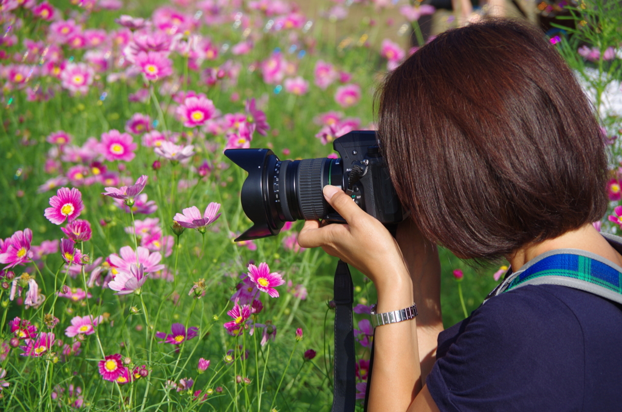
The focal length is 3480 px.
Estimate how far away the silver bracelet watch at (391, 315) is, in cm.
370.0
